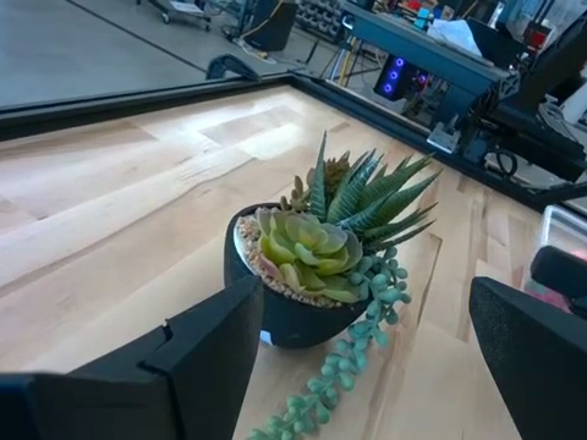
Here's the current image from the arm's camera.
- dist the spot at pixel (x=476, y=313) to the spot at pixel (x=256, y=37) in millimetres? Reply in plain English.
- It comes to 3819 mm.
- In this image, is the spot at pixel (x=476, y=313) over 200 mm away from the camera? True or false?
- False.
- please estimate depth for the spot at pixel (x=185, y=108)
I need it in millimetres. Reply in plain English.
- It's 500 mm away.
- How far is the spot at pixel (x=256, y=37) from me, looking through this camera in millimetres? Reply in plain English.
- I'd say 3533 mm.
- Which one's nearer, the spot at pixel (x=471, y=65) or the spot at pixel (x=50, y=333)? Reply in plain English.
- The spot at pixel (x=50, y=333) is in front.
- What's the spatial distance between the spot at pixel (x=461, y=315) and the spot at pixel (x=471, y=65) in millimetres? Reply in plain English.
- It comes to 754 mm.
